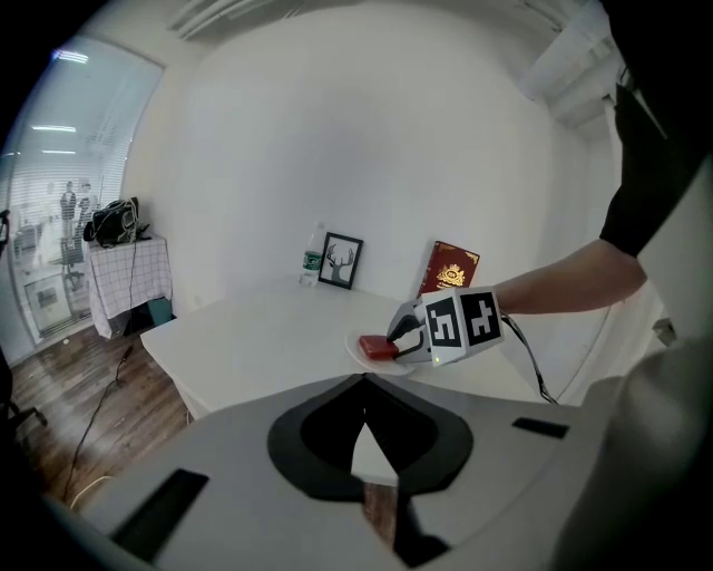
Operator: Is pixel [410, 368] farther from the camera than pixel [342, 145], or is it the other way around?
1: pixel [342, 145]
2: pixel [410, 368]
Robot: 1
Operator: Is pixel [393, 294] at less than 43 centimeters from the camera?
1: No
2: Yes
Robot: 1
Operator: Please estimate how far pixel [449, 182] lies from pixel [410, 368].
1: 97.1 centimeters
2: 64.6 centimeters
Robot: 2
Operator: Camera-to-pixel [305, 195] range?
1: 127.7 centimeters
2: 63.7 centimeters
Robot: 2
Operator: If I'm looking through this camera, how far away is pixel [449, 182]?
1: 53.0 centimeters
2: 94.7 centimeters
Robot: 1
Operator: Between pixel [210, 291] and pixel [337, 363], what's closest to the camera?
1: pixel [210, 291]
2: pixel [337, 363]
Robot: 2
